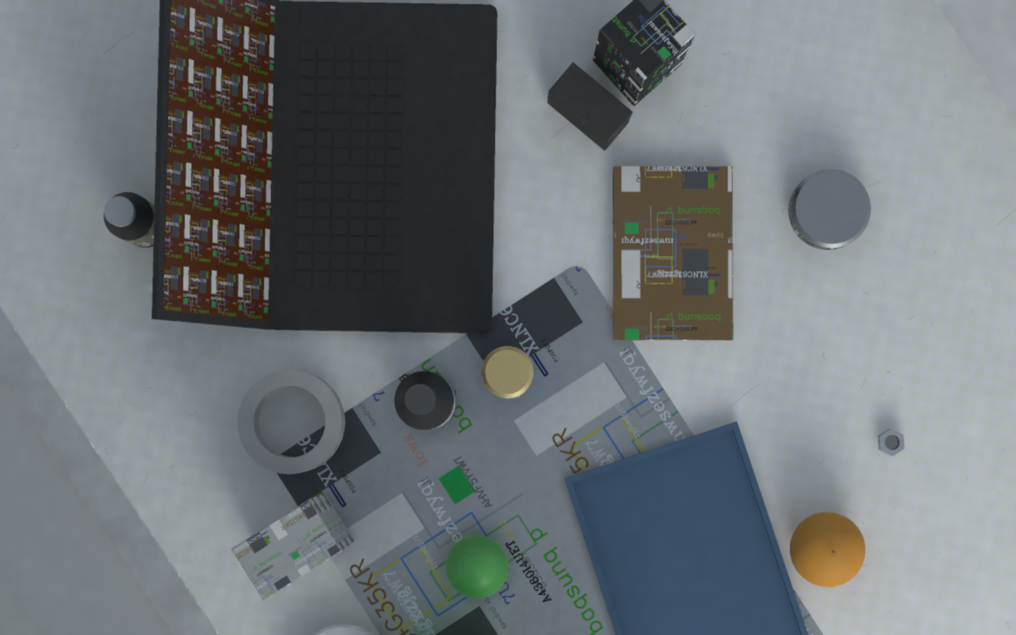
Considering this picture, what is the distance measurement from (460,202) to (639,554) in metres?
0.425

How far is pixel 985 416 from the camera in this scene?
2266 mm

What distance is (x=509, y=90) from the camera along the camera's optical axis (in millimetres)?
2284

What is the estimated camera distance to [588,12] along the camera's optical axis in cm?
228.8

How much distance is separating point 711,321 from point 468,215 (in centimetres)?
28.6

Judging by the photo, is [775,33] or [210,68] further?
[775,33]

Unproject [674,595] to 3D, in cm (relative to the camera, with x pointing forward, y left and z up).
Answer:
(225.3, -17.8, -29.9)

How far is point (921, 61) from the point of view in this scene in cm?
228.5

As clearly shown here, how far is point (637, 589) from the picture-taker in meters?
2.254

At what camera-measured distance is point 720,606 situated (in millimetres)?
2253

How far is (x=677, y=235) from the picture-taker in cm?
226.4

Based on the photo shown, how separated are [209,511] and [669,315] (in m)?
0.539

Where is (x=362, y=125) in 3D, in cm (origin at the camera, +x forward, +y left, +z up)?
(226.8, 15.7, 20.7)

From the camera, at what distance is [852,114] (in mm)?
2282

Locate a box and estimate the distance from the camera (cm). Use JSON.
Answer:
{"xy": [293, 545], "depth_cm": 208.5}

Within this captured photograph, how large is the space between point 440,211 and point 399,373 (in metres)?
0.180
